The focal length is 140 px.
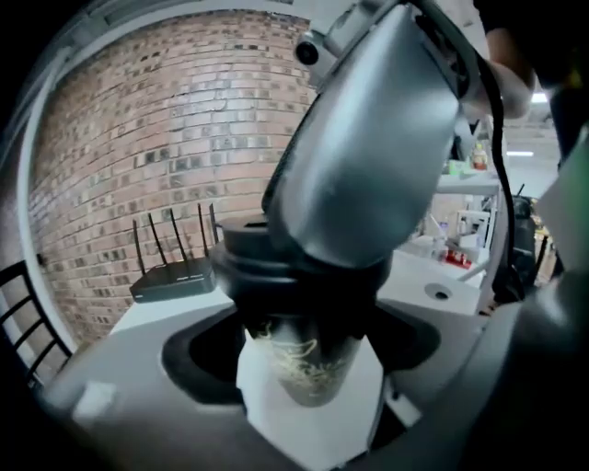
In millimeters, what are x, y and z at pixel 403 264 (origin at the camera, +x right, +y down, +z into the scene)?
(323, 96, 359)

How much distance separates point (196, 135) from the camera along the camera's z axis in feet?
1.325

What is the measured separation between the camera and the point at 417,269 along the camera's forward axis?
318mm

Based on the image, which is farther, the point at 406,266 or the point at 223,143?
the point at 223,143

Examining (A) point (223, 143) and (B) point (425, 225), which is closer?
(A) point (223, 143)

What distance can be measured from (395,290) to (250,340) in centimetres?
30.4

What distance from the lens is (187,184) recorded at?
433 millimetres

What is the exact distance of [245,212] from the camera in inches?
21.00

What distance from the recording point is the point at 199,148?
0.421 m

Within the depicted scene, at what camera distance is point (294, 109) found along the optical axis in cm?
50.7

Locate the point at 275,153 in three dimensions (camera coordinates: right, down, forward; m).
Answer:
(-0.093, -0.335, 0.528)

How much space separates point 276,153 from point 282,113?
19.6 centimetres

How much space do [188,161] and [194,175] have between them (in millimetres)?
64

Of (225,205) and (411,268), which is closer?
(411,268)

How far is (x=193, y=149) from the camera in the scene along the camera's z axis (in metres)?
0.413

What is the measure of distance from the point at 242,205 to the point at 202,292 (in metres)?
0.351

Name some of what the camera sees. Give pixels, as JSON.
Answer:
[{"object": "travel cup", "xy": [312, 376]}]

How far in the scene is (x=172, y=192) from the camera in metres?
0.416
